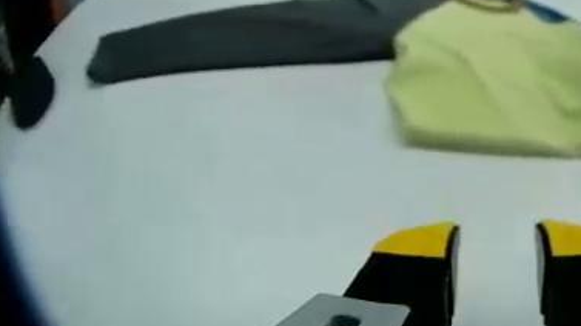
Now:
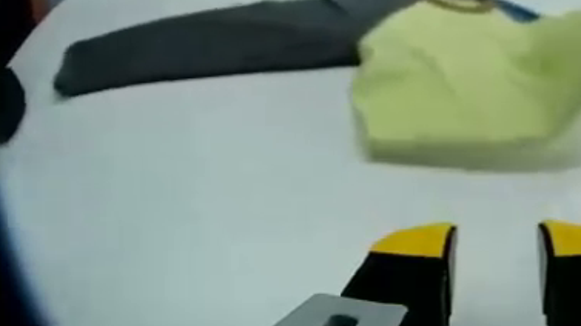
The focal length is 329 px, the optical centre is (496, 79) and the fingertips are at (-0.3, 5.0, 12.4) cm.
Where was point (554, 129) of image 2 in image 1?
out of view
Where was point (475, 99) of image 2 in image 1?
[506, 94]
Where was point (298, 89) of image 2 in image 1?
[334, 81]
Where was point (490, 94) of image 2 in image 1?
[522, 90]
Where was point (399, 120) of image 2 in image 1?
[435, 111]
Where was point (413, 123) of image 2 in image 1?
[448, 114]
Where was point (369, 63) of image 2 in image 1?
[403, 58]
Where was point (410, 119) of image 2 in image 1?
[445, 110]
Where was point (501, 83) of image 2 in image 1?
[532, 81]
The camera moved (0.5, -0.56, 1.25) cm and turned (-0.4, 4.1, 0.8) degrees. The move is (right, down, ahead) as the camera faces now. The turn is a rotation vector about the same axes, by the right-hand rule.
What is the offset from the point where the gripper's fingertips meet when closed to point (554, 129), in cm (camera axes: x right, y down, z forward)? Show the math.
Match in image 1: out of view, so can't triangulate
Estimated depth: about 27.1 cm
Right of the camera: about 4.9 cm
Down from the camera: about 4.3 cm
From the fingertips = (right, down, depth) - fingertips = (4.9, 4.3, 27.1) - (-0.3, 5.0, 12.4) = (5.2, -0.7, 14.7) cm
If I closed now, would that point be between the fingertips? no
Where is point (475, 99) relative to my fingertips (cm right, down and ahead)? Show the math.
Match in image 1: (506, 94)
Lens distortion: small
Without the rotation = (506, 94) rotated by (0.4, -4.1, -0.8) degrees = (483, 92)
Shift in x = 483 - 475 = 8 px, too small to triangulate
Estimated depth: about 27.6 cm
Right of the camera = (x - centre x) * depth / focal length = (475 - 496) * 27.6 / 329 = -1.8 cm
Down from the camera = (y - centre y) * depth / focal length = (99 - 79) * 27.6 / 329 = 1.7 cm
From the fingertips = (right, down, depth) - fingertips = (-1.8, 1.7, 27.6) - (-0.3, 5.0, 12.4) = (-1.5, -3.3, 15.2) cm
If I closed now, would that point be between the fingertips? no
